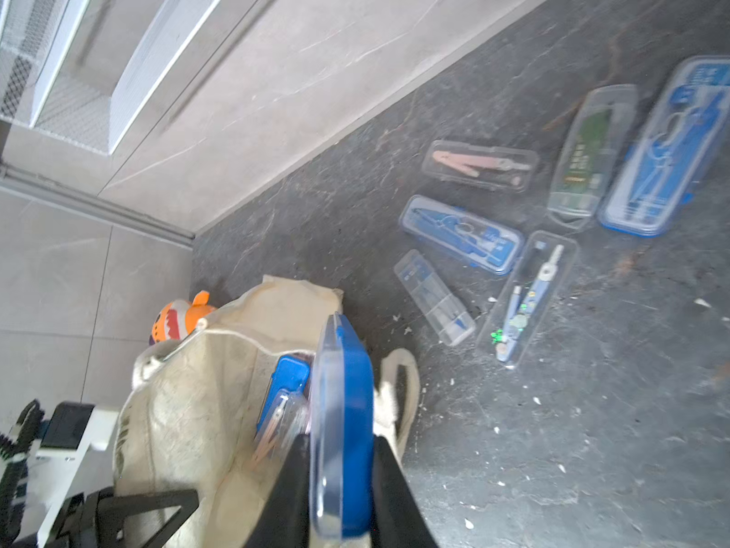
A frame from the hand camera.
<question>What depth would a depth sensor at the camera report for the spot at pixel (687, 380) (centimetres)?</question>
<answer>27.3 centimetres</answer>
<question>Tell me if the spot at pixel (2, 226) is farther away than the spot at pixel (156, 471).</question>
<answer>yes</answer>
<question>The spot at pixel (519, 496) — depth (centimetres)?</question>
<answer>31.5 centimetres</answer>
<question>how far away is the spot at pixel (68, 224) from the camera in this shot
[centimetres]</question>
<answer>66.2 centimetres</answer>
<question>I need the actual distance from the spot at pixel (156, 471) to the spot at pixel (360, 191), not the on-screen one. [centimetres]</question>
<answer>43.5 centimetres</answer>
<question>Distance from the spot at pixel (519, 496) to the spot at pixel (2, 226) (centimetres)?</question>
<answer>97.4 centimetres</answer>
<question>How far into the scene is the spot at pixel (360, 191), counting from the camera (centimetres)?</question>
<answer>52.5 centimetres</answer>
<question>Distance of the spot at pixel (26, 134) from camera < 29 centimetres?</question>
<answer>no</answer>
